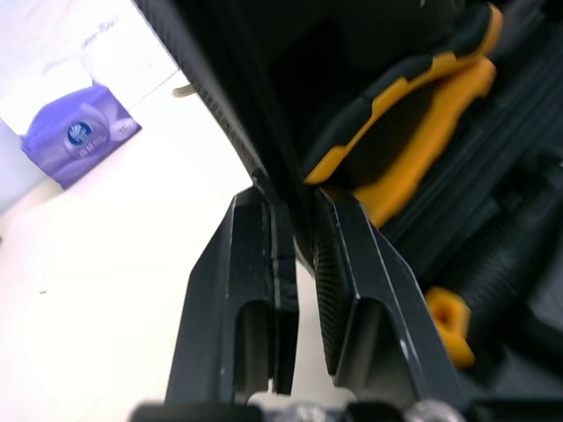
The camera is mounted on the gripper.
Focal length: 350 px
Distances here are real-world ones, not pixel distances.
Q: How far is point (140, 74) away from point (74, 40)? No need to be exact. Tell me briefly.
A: Around 9 centimeters.
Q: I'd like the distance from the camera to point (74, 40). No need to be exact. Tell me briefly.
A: Approximately 44 centimeters.
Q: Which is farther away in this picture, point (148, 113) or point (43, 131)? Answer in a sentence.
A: It's point (148, 113).
